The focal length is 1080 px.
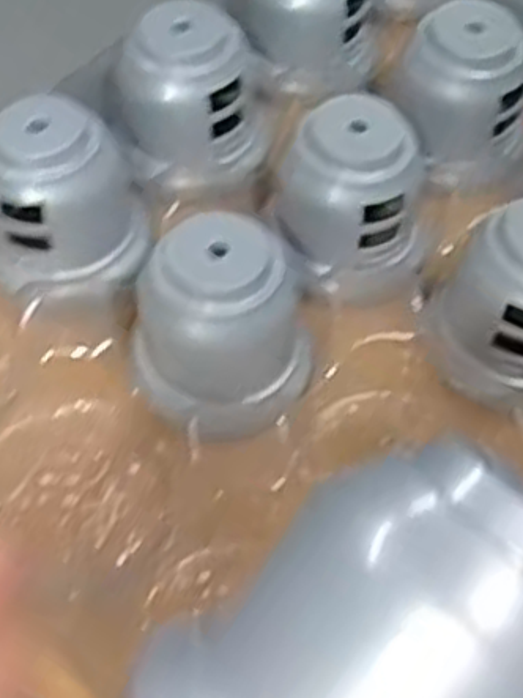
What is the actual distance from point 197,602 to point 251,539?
42 mm

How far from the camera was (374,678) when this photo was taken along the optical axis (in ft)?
0.672

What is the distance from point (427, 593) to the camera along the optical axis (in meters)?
0.206

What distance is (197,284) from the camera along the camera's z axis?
476 millimetres

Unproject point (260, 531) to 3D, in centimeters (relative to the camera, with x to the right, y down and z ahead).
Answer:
(-0.1, 8.4, 49.8)

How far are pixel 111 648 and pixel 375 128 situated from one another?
278mm

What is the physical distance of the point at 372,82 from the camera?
65.6 centimetres

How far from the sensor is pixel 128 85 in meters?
0.583

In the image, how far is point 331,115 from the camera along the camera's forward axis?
54.2 cm

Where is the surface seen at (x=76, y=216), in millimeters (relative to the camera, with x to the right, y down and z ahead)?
(-92, -66, 533)

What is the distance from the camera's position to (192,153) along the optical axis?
598 mm

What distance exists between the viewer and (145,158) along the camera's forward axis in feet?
2.008

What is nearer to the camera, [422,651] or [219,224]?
[422,651]

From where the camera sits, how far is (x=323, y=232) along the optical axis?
1.845ft

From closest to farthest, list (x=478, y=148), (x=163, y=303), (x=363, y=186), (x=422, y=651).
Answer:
(x=422, y=651) → (x=163, y=303) → (x=363, y=186) → (x=478, y=148)

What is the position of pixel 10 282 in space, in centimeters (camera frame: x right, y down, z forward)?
(-13.1, -3.4, 55.7)

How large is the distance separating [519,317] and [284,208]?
5.25 inches

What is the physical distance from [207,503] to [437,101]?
0.842 ft

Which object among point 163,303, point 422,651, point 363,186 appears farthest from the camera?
point 363,186

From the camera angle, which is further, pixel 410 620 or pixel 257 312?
pixel 257 312

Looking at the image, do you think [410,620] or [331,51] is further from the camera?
[331,51]

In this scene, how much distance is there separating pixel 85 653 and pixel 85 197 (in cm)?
21.9
